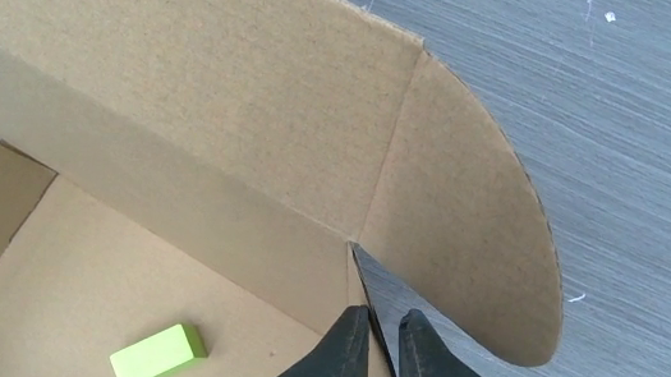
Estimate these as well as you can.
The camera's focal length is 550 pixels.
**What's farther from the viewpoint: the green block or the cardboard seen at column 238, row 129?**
Looking at the green block and the cardboard seen at column 238, row 129, the one further back is the green block.

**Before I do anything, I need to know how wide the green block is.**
The span of the green block from edge to edge is 2.7 cm.

